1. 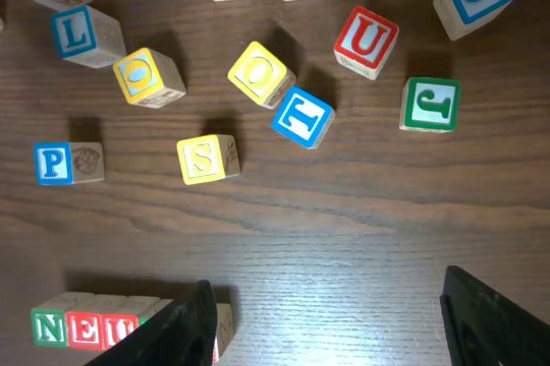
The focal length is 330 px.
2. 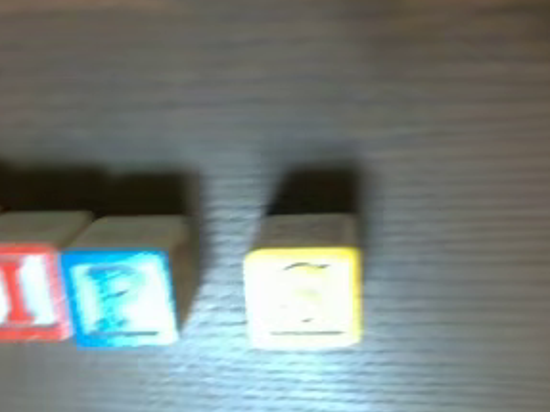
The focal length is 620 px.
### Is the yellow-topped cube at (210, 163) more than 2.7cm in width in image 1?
Yes

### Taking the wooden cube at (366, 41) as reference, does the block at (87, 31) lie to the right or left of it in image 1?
left

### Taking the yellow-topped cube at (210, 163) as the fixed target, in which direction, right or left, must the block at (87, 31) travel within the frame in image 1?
right

